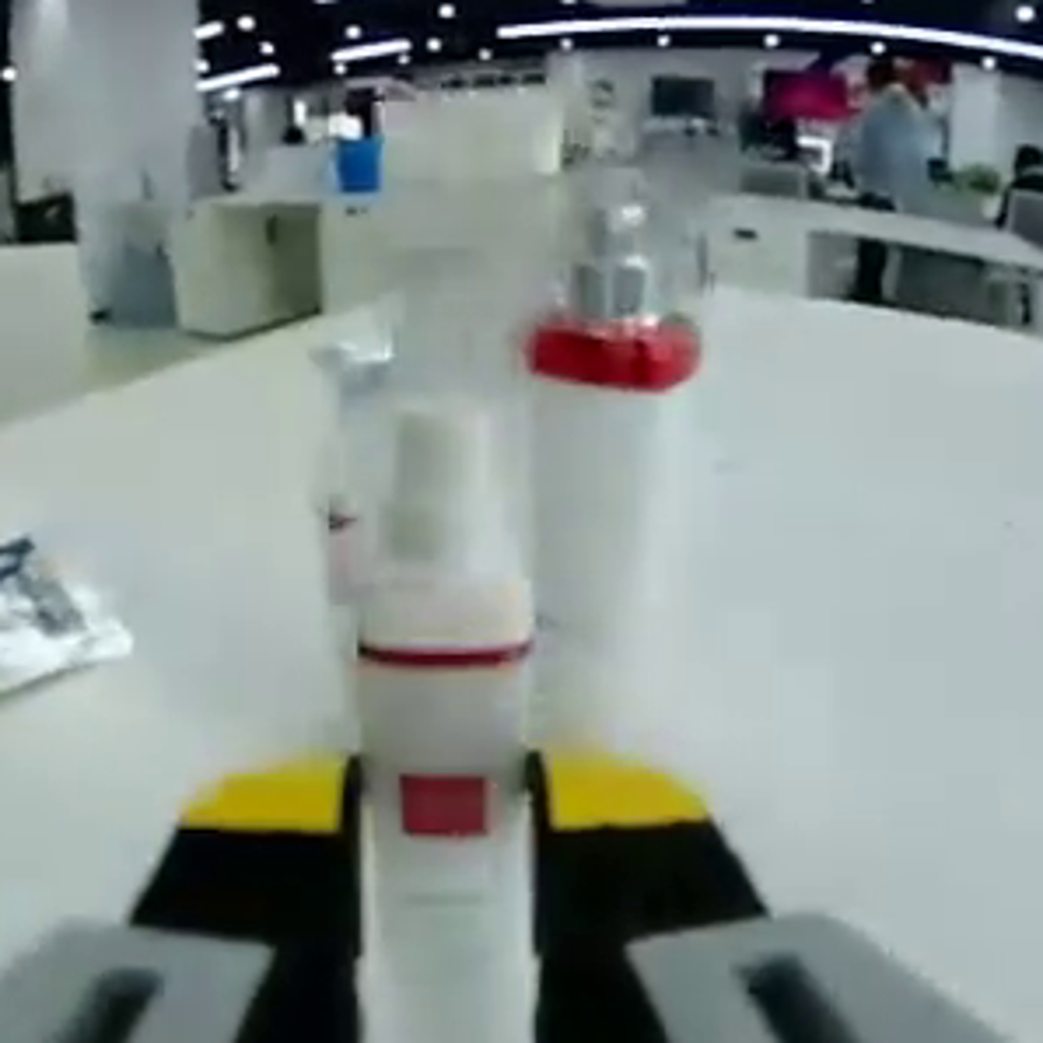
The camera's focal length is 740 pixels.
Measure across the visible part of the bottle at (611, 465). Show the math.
Actual size ≈ 3.5 cm
Edge pixels: (530, 465), (677, 465)
Apparent size = 677 − 530 = 147 px
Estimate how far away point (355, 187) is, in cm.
307.5
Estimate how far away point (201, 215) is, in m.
3.555
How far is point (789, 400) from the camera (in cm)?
50.1
